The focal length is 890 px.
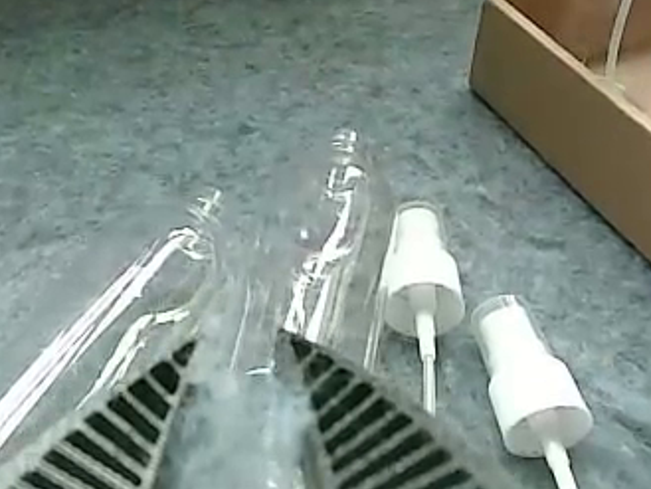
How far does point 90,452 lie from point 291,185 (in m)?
0.207

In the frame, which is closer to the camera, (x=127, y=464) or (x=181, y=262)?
(x=127, y=464)

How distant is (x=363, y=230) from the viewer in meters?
0.293

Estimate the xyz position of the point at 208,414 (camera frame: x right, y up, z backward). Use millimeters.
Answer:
(-15, -22, -117)

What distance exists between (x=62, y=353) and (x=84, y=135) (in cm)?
9.9

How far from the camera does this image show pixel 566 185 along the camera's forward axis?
0.323 m

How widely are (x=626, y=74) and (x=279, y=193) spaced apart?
5.35 inches

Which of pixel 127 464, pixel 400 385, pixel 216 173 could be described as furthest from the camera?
pixel 216 173

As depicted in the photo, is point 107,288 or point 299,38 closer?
point 107,288

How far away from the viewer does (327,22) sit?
38.6 centimetres

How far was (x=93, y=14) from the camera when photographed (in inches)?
14.63

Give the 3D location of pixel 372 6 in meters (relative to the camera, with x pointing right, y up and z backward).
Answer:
(0.021, 0.106, -0.398)

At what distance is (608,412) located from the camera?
9.96 inches

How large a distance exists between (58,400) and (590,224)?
18.3 cm

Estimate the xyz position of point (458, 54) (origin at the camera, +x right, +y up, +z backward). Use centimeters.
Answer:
(5.5, 8.0, -37.7)

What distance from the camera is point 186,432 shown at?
11.3 centimetres

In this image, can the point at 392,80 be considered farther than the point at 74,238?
Yes

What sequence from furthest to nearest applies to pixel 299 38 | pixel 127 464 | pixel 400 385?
pixel 299 38
pixel 400 385
pixel 127 464

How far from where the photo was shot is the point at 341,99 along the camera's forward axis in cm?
34.6

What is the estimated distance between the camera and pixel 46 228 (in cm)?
27.9

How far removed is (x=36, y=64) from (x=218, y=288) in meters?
0.138

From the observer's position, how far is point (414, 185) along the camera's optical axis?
12.37 inches

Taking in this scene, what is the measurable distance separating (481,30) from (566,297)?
4.48 inches
